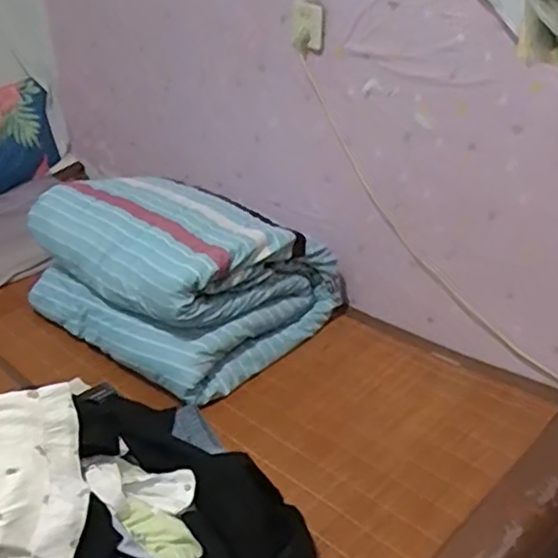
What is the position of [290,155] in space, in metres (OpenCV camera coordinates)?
(0.025, -0.324, 1.806)

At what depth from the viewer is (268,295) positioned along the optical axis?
1.560 m

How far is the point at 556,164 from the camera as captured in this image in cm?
129.0

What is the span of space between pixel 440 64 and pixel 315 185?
484 mm

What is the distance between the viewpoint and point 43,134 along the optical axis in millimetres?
2362

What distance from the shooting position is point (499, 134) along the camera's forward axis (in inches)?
52.54

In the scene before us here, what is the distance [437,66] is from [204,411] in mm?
851

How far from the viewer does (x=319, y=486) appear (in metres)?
1.253

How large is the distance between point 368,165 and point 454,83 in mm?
282

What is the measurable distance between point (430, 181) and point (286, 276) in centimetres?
38.3

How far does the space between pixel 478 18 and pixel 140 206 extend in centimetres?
81.7

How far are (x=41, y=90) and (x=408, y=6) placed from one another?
56.56 inches

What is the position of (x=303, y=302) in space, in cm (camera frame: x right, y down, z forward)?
(5.8, 6.2, 165.2)

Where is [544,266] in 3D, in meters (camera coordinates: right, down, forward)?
(0.529, -0.021, 1.397)

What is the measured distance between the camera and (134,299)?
1450 mm

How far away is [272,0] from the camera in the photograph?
1604 millimetres

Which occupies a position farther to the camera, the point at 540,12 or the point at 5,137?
the point at 5,137

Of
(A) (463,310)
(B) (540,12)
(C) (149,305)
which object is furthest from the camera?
(A) (463,310)

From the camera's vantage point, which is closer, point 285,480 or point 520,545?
point 520,545

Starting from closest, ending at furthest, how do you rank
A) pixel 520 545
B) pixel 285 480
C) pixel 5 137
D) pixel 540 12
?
pixel 540 12 < pixel 520 545 < pixel 285 480 < pixel 5 137

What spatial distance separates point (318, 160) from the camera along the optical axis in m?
1.738

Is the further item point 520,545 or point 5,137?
point 5,137

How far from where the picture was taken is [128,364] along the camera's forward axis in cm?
152.1
